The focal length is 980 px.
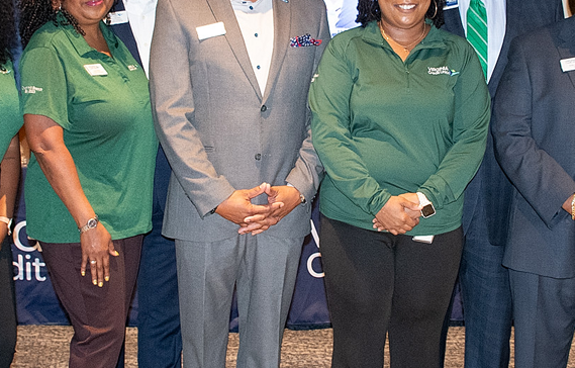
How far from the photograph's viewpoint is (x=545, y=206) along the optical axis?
3.01 metres

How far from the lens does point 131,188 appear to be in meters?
3.03

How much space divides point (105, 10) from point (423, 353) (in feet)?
4.68

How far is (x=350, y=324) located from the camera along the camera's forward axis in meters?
3.00

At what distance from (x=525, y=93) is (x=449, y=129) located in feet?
0.96

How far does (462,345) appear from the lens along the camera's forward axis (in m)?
5.12

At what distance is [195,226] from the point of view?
3052mm

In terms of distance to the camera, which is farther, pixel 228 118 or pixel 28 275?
pixel 28 275

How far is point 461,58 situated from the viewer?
3026 mm

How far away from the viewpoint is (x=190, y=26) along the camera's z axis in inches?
120

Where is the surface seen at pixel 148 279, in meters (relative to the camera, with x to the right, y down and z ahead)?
(-0.51, 0.35, 3.66)

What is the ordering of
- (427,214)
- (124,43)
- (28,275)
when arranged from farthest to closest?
1. (28,275)
2. (124,43)
3. (427,214)

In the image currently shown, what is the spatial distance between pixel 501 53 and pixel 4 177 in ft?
5.78

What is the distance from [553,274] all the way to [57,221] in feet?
5.04

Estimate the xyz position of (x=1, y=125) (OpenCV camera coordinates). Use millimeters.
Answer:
(-837, -171, 2932)

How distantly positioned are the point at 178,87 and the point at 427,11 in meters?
0.85

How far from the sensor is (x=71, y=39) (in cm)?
295

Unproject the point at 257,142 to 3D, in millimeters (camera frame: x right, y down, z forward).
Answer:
(-93, -130, 3051)

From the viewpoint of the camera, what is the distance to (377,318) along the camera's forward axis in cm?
299

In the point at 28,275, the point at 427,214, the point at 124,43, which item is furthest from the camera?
the point at 28,275

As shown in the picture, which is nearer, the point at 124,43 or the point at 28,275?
the point at 124,43

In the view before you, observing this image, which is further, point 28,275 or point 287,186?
point 28,275

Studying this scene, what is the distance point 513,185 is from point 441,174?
37 centimetres
